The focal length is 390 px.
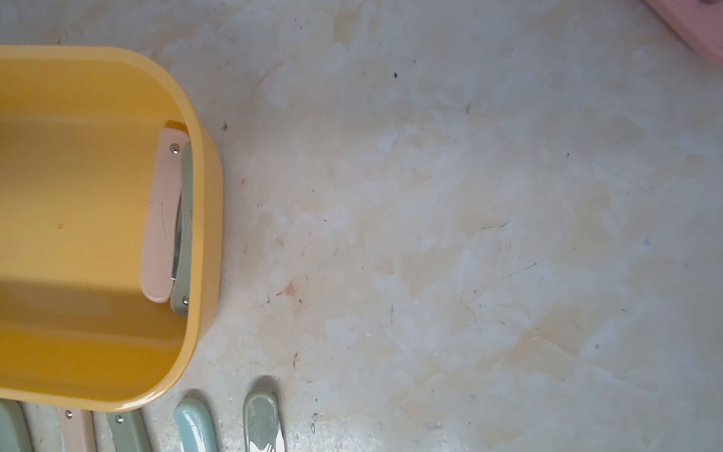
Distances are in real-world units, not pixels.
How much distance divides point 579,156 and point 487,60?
6.9cm

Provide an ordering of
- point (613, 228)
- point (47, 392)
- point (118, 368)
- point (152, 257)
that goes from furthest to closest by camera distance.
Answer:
point (613, 228) → point (152, 257) → point (118, 368) → point (47, 392)

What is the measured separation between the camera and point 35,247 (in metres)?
0.228

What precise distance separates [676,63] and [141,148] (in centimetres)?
29.6

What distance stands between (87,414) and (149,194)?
14.5 centimetres

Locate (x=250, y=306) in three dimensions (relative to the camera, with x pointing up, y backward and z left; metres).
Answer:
(-0.047, -0.236, 0.070)

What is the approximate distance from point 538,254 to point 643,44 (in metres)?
0.112

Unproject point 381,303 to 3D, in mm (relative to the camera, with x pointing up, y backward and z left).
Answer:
(-44, -238, -10)

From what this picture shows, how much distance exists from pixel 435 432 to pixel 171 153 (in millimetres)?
221

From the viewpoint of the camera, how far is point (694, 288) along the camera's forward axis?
243 mm

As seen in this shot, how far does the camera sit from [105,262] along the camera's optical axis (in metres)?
0.229

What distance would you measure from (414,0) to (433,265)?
5.47 inches

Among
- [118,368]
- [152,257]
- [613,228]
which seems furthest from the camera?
[613,228]

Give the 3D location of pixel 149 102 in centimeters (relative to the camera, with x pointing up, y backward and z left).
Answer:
(6.7, -21.4, 12.4)

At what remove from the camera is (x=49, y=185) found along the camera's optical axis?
0.746 ft

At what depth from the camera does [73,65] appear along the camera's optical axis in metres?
0.177

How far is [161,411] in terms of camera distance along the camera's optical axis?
0.236 meters

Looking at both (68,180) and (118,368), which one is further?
(68,180)

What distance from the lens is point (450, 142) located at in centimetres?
23.7

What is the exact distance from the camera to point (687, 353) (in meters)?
0.243

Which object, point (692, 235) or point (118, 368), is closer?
point (118, 368)

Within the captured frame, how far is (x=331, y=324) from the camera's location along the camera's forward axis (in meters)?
0.238

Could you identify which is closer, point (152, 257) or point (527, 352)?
point (152, 257)
